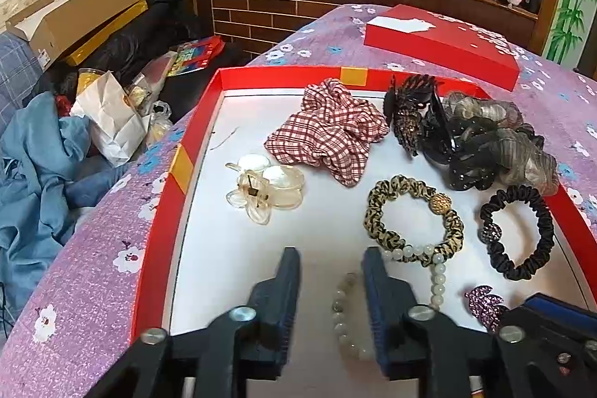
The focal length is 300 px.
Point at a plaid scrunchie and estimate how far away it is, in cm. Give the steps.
Location: (330, 131)
Endpoints: (296, 112), (367, 162)
Size in pixels = √((367 − 296)² + (162 − 112)²) = 87 px
Physical size ≈ 5.4 cm
Distance = focal length × physical size ÷ size in pixels = 300 × 5.4 ÷ 87 = 18.6 cm
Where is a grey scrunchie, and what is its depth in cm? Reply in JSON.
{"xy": [482, 146], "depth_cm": 16.8}
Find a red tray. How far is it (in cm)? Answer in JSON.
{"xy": [160, 243], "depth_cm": 13.0}
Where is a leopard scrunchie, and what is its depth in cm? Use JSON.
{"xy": [413, 214], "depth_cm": 17.8}
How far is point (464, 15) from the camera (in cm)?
66.5
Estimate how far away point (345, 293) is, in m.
0.141
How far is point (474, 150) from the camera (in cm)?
17.1
